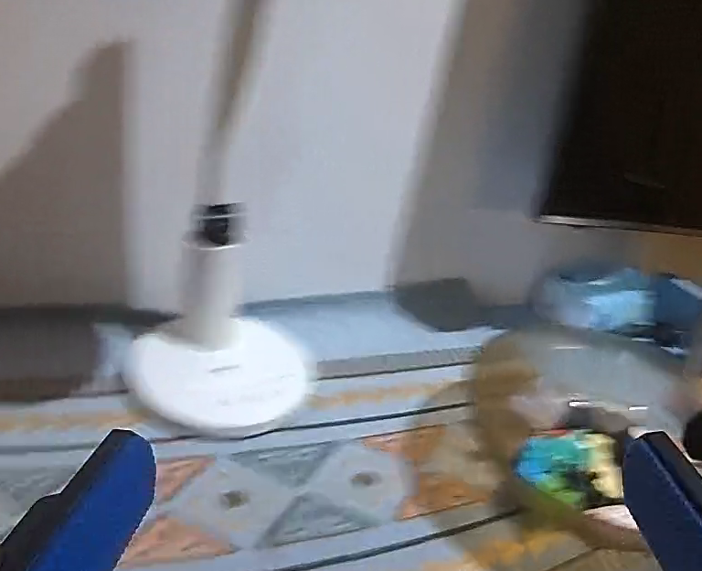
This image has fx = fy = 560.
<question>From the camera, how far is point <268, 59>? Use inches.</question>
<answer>About 18 in.</answer>
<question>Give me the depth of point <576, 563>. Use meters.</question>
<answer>Roughly 0.34 m.</answer>
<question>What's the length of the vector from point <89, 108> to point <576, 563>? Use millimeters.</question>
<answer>That's roughly 512 mm.</answer>
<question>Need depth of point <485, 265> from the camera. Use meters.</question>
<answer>Approximately 0.65 m.</answer>
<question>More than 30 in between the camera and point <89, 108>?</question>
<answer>No</answer>
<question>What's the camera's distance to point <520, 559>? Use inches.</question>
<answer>About 13 in from the camera.</answer>
